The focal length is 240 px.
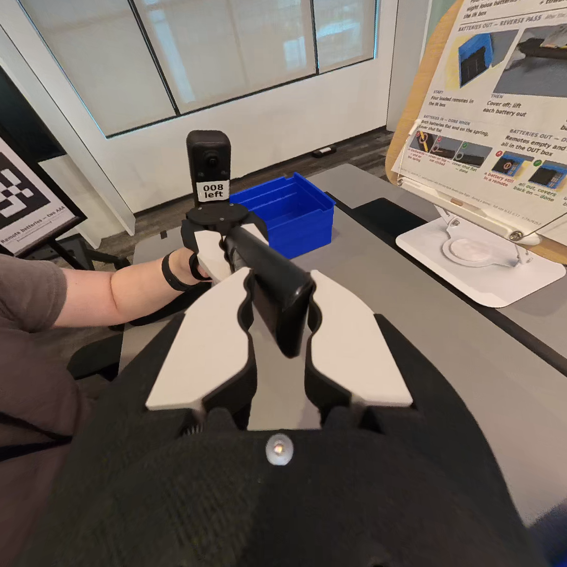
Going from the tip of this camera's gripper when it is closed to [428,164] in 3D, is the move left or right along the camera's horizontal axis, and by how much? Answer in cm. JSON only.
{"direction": "right", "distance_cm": 22.7}

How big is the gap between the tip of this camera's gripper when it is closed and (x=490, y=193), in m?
0.325

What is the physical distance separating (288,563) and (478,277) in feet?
1.640

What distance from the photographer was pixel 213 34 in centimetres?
212.3

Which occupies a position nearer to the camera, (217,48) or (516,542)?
(516,542)

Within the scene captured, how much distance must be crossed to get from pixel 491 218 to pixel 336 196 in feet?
1.483

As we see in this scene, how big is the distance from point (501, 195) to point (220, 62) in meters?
2.912

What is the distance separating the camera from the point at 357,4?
2.357 m

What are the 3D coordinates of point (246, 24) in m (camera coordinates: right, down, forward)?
(-0.334, -2.352, 2.164)

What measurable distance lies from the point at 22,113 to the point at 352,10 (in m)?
3.035

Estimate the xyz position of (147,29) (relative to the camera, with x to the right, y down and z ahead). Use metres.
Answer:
(-1.120, -2.096, 1.960)

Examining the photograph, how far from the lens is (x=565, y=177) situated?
9.63 inches

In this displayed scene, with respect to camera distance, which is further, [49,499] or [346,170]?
[346,170]

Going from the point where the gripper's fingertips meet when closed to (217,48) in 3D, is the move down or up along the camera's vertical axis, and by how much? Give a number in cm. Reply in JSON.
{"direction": "up", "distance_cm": 214.9}

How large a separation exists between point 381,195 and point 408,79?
9.966ft

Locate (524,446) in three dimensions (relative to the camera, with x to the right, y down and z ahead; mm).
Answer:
(257, 174, 253)

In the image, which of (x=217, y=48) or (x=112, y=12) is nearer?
(x=112, y=12)

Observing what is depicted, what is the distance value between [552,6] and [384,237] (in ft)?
1.125

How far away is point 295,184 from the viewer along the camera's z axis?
62.9cm

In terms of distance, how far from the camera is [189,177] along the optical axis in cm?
264.3

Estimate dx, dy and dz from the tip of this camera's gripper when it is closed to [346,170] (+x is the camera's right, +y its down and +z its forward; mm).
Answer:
(213, -375, 656)

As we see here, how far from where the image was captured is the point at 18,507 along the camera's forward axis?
261mm

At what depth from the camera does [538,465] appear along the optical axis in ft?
0.793

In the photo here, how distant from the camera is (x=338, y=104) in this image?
2771mm

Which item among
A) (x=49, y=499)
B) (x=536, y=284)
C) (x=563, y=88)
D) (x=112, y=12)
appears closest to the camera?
(x=563, y=88)

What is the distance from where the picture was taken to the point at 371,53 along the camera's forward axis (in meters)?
2.649

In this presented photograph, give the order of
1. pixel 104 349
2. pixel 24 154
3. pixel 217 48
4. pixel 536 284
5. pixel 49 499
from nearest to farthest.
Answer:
pixel 49 499 < pixel 536 284 < pixel 104 349 < pixel 24 154 < pixel 217 48
